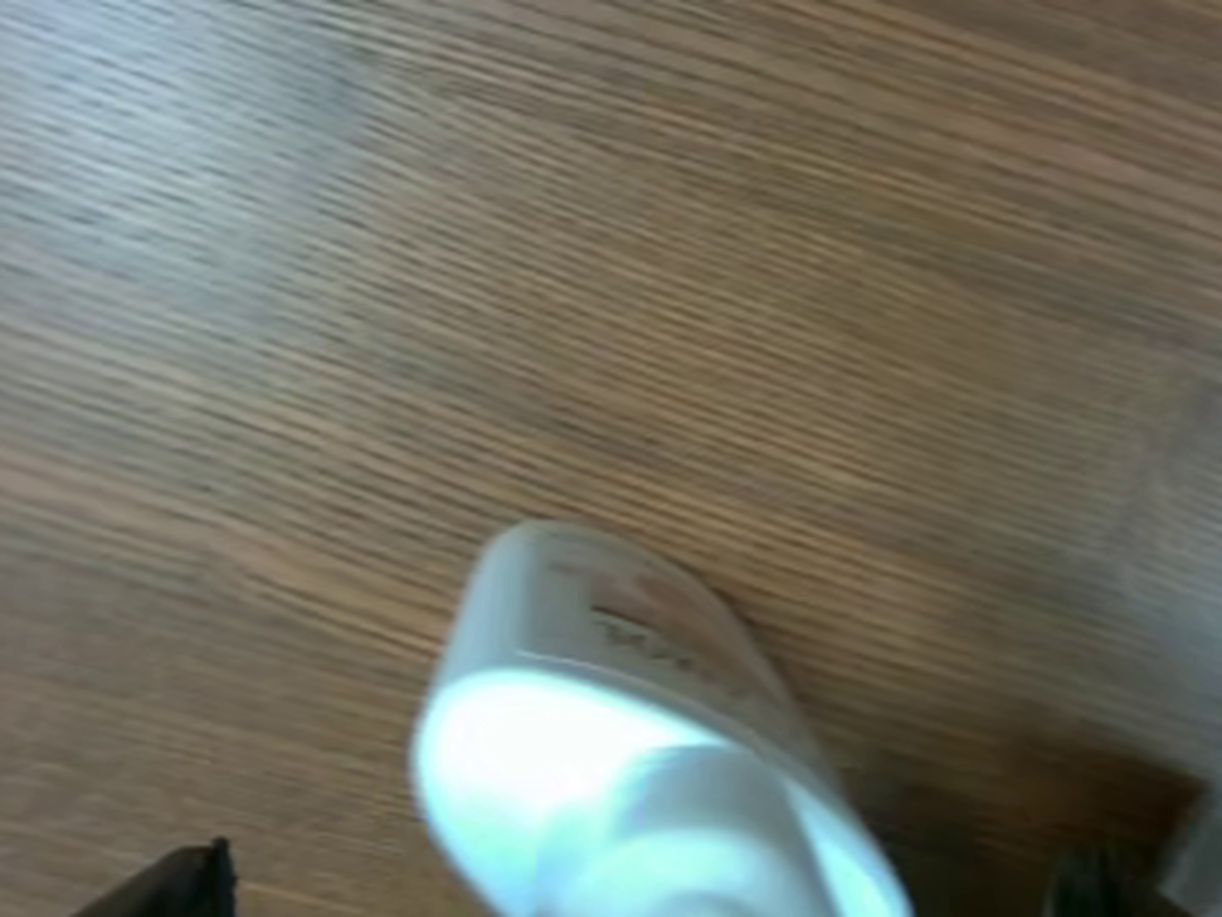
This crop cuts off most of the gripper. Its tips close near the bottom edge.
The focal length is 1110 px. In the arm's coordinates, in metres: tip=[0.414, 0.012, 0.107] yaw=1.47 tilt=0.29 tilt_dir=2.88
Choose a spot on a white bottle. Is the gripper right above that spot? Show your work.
White bottle: at (571, 667)
Where the gripper would land: (633, 819)
Error right in the picture ≈ -0.006 m
Error up in the picture ≈ 0.013 m
Picture right, in the arm's axes = (cos(yaw), sin(yaw)) = (cos(1.47), sin(1.47)) = (0.101, 0.995)
Picture up, in the arm's axes = (-sin(yaw), cos(yaw)) = (-0.995, 0.101)
Move = error right × picture right + error up × picture up = -0.006 × (0.101, 0.995) + 0.013 × (-0.995, 0.101) = (-0.014, -0.005) m
Target = tip + move = (0.414, 0.012) + (-0.014, -0.005) = (0.400, 0.007) m
Length of the move = √((-0.014)² + (-0.005)²) = 0.015 m
Lined up (within 0.02 m)? 0.015 < 0.02, so yes
